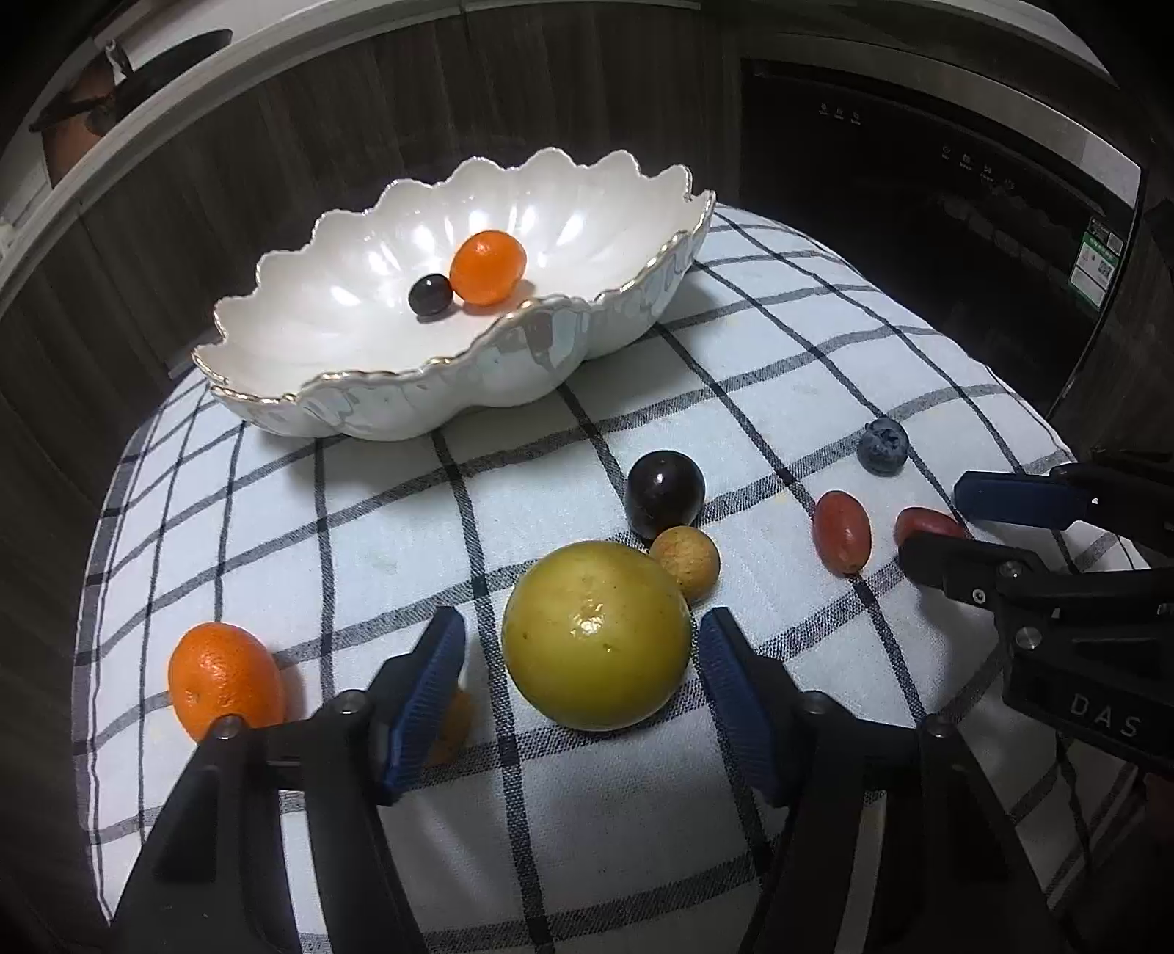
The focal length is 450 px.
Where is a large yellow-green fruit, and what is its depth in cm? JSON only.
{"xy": [596, 635], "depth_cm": 9.1}
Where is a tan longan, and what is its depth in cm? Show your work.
Position in the image: (684, 561)
Opposite edges: (666, 530), (714, 588)
Apparent size = √((714 - 666)² + (588 - 530)²) = 75 px
Real size ≈ 2.2 cm
Depth = focal length · real size / apparent size = 450 · 2.2 / 75 = 13.2 cm
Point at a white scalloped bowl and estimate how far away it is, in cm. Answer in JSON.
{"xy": [454, 359], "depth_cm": 12.4}
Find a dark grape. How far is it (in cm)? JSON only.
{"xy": [430, 295], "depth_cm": 22.0}
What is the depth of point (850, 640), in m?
0.115
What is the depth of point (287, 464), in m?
0.187
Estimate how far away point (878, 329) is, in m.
0.194
